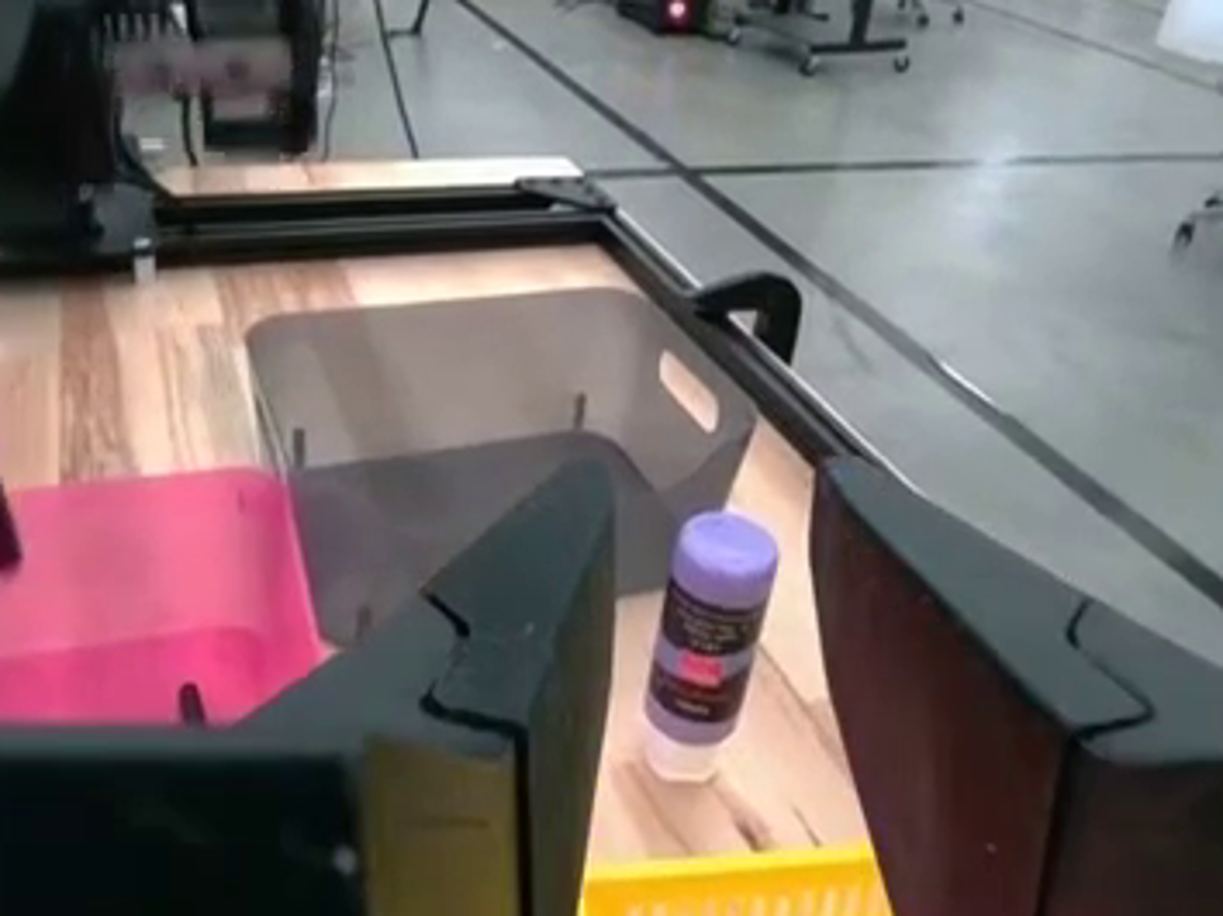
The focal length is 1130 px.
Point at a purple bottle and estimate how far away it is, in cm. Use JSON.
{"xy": [723, 558], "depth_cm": 35.7}
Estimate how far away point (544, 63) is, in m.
4.589
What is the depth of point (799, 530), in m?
0.544
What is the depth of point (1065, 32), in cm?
620.5
